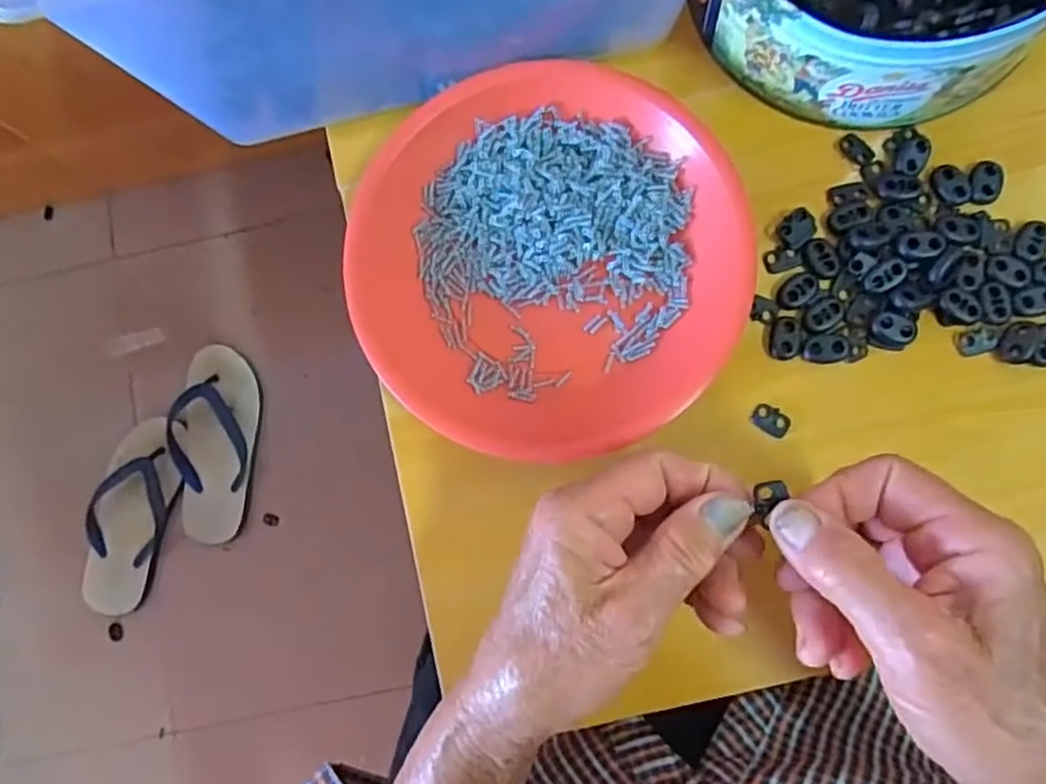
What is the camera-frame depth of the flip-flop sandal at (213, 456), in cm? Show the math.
Edges: (225, 345), (195, 540)
True span across the view ≈ 24.4 cm
Span in the image = √((225 − 195)² + (540 − 345)²) = 197 px
Focal length ≈ 710 px
Distance = focal length × true span / span in the image = 710 × 24.4 / 197 = 87.9 cm
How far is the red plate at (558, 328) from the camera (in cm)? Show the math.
Edges: (342, 259), (754, 259)
True span across the view ≈ 20.8 cm
Span in the image = 754 − 342 = 412 px
Distance = focal length × true span / span in the image = 710 × 20.8 / 412 = 35.8 cm
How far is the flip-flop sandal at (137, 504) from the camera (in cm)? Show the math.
Edges: (159, 417), (97, 613)
True span across the view ≈ 25.2 cm
Span in the image = √((159 − 97)² + (613 − 417)²) = 206 px
Distance = focal length × true span / span in the image = 710 × 25.2 / 206 = 86.9 cm
